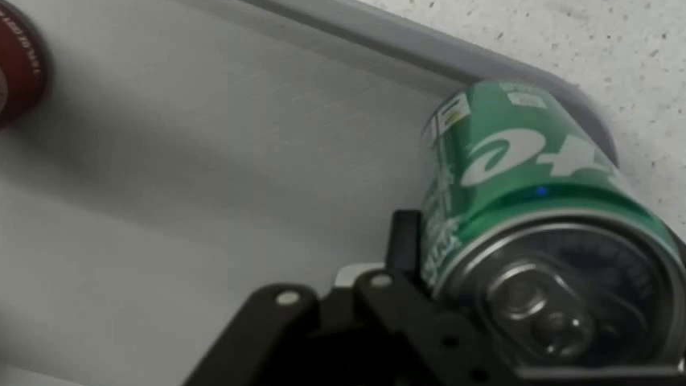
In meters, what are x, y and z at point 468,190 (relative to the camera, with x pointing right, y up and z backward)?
(0.027, 0.000, -0.127)

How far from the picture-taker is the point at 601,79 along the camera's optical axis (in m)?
0.227

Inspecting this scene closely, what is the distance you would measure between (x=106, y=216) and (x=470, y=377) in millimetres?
248

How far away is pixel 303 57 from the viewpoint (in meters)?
0.240

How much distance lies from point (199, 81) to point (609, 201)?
0.614 feet

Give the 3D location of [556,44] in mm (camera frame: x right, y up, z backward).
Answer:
(84, 59, -224)

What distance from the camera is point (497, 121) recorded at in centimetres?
15.2

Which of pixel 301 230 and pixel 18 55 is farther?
pixel 301 230

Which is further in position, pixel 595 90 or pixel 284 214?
pixel 284 214

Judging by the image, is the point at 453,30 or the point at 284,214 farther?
the point at 284,214

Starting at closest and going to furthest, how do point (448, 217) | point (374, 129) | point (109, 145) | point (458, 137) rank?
point (448, 217) < point (458, 137) < point (374, 129) < point (109, 145)

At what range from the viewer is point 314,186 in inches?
10.63

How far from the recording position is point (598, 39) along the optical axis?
0.220 meters

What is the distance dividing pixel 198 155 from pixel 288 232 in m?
0.054

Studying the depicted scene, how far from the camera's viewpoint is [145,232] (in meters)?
0.299

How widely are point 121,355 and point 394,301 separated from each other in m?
0.273

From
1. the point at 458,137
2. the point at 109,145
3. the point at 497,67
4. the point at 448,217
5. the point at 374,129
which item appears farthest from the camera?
the point at 109,145

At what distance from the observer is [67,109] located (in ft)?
0.889

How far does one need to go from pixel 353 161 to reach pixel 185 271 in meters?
0.109

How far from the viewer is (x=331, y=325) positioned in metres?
0.119

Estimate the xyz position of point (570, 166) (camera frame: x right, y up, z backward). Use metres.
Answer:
(0.049, 0.006, -0.122)

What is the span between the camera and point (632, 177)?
9.69 inches

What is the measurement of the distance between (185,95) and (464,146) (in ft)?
0.488
